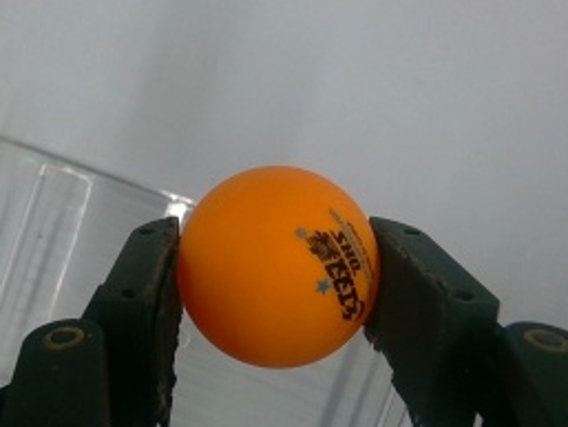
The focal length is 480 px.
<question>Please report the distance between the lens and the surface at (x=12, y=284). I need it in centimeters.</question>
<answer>30.4</answer>
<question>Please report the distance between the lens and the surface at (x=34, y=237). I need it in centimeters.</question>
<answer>30.3</answer>
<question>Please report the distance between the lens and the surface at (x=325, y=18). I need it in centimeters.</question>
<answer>29.1</answer>
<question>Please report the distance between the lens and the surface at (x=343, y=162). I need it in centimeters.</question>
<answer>28.4</answer>
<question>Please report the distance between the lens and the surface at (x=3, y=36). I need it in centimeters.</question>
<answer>31.7</answer>
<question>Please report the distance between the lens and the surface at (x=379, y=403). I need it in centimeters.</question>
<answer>27.3</answer>
